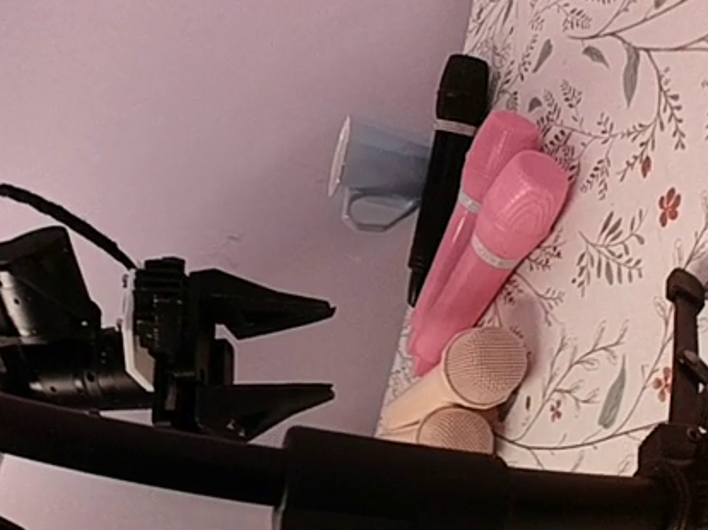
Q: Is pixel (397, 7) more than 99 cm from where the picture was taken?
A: no
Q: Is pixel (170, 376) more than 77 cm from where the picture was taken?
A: no
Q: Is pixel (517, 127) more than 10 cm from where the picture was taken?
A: yes
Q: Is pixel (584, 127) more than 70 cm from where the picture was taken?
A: no
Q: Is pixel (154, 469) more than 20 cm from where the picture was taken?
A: no
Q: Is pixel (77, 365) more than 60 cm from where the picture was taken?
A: no
